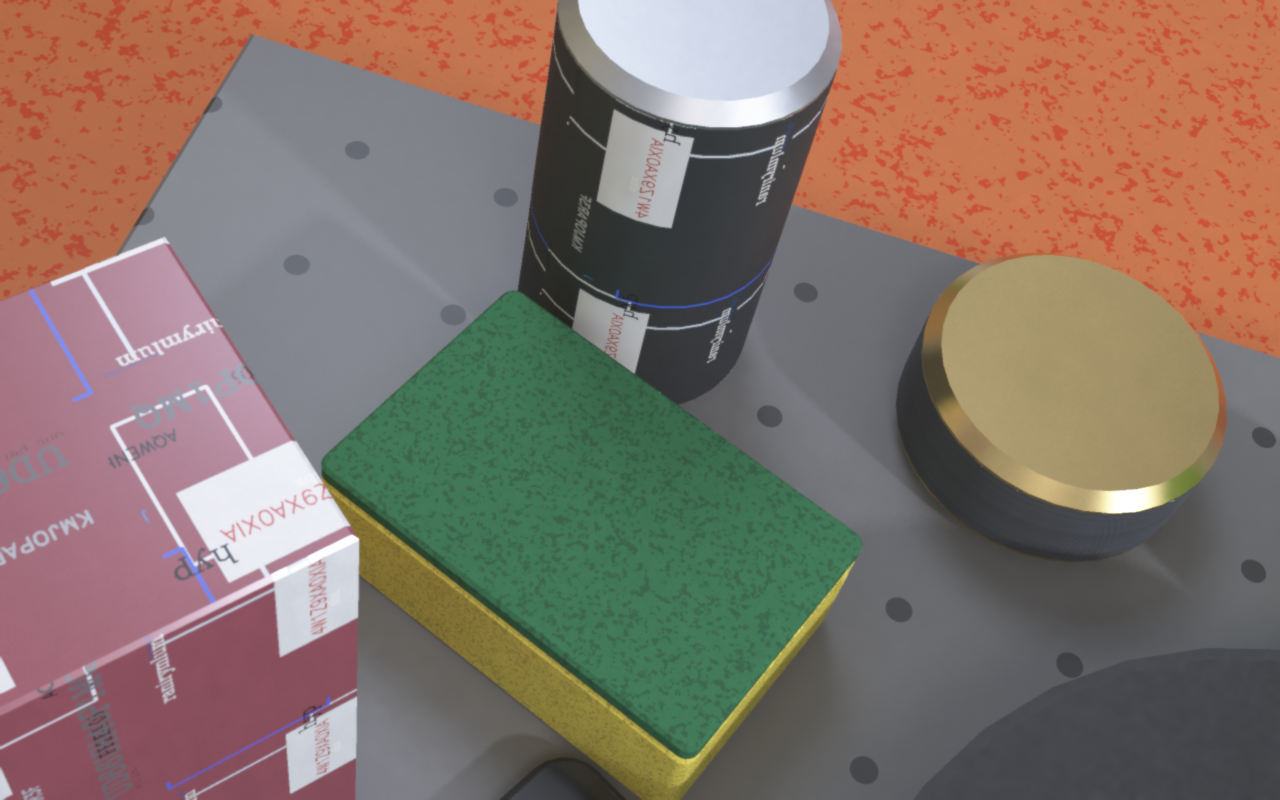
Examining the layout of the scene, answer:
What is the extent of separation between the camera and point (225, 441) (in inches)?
10.26

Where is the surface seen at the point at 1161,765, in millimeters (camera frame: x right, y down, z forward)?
(126, 89, 408)

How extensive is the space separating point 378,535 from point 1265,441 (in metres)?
0.263

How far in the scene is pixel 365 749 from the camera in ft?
1.316

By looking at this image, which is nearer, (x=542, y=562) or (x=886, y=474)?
(x=542, y=562)

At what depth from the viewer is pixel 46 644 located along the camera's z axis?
0.238 meters

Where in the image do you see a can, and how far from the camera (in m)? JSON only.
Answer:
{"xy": [1059, 407], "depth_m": 0.444}

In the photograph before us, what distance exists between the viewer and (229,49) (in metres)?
1.336

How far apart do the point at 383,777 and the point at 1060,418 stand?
0.196 metres

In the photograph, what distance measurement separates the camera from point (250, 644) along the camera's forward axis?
26.2cm

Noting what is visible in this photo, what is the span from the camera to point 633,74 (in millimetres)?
367

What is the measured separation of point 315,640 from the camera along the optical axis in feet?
0.901

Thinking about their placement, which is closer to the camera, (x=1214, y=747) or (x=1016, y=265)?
(x=1214, y=747)

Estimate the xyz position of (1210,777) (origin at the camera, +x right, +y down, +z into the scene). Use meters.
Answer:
(0.140, 0.093, 0.413)

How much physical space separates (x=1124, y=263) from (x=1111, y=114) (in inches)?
6.49

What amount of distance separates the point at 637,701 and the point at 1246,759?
0.508 ft

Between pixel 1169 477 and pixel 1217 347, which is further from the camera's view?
pixel 1217 347

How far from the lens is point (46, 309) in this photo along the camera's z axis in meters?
0.269
